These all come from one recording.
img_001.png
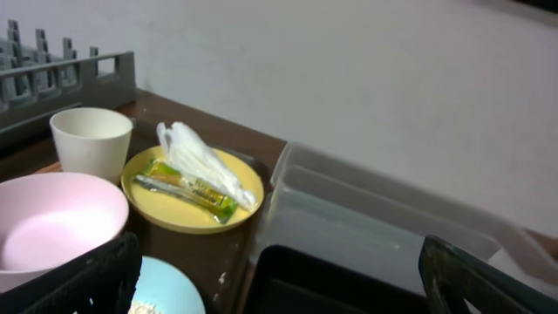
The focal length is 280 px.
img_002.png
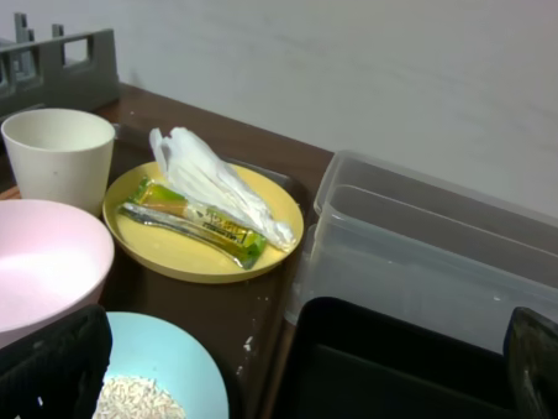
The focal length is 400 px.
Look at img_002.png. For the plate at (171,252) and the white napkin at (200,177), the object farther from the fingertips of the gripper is the white napkin.
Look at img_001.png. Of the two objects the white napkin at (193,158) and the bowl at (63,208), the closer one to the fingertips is the bowl.
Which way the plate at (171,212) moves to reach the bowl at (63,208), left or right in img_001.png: left.
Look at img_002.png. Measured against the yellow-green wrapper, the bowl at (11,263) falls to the left in the image.
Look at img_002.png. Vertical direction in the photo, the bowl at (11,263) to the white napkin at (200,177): up.
